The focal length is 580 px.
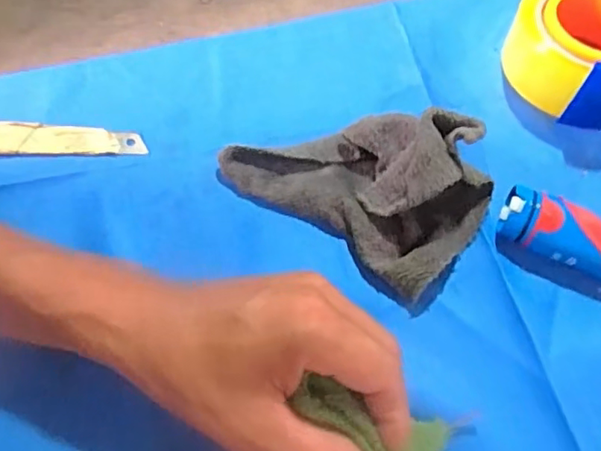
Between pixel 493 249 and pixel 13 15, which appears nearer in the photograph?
pixel 493 249

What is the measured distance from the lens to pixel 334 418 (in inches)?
10.44

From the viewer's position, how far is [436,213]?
14.11 inches

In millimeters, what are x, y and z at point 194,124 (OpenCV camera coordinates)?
(-72, -69, 384)

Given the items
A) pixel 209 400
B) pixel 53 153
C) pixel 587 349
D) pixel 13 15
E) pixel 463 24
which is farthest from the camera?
pixel 13 15

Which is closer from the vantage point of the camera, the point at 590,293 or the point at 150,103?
the point at 590,293

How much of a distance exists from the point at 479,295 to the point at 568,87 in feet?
0.488

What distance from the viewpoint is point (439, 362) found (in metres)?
0.323

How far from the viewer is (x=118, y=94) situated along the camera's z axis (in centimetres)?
39.1

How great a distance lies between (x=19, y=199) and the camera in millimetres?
355

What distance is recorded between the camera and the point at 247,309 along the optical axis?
25.5 centimetres

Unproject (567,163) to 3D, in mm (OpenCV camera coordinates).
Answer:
(178, -42, 379)

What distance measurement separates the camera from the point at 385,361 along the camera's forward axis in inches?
10.22

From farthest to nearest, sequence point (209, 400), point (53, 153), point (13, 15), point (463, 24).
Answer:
point (13, 15), point (463, 24), point (53, 153), point (209, 400)

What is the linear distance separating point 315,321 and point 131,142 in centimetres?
19.5

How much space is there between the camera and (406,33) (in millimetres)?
418

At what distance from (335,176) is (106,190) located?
0.144 meters

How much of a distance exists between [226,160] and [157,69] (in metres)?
0.099

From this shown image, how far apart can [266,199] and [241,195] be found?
0.67 inches

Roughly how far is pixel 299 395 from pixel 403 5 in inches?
12.25

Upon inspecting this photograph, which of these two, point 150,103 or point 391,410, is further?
point 150,103

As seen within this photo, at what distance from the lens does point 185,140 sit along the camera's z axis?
0.381m

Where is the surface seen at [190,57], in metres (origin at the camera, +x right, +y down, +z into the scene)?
(-0.080, -0.122, 0.405)
